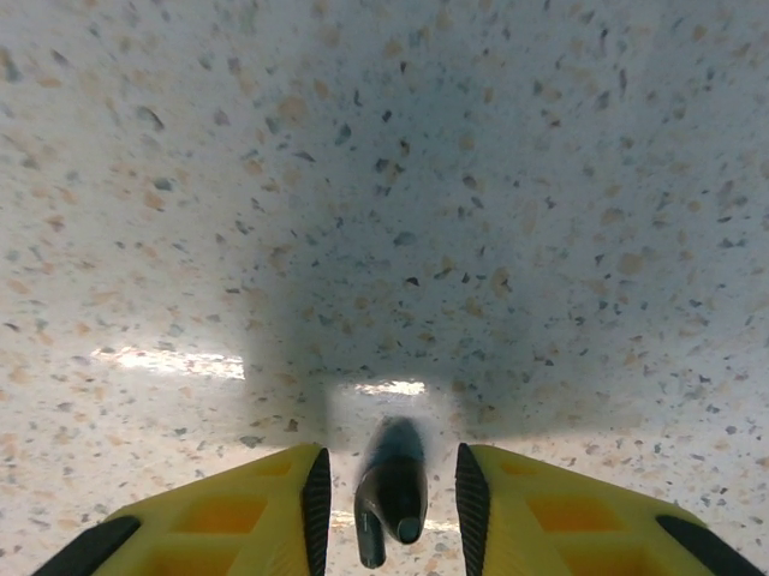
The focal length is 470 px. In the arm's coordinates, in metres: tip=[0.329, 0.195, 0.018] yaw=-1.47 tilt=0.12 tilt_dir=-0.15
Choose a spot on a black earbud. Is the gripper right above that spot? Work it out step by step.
Black earbud: pixel (394, 478)
Spot straight below the gripper: (393, 467)
Error right in the image ≈ 0.001 m
Error up in the image ≈ -0.002 m
Image right, in the arm's axes = (cos(yaw), sin(yaw)) = (cos(-1.47), sin(-1.47)) = (0.101, -0.995)
Image up, in the arm's axes = (-sin(yaw), cos(yaw)) = (0.995, 0.101)
Move = error right * image right + error up * image up = 0.001 * (0.101, -0.995) + (-0.002) * (0.995, 0.101) = (-0.002, -0.001) m
Target = tip + move = (0.329, 0.195) + (-0.002, -0.001) = (0.327, 0.194) m
Distance to move = sqrt((-0.002)^2 + (-0.001)^2) = 0.002 m
Lined up (within 0.02 m)? 0.002 < 0.02, so yes
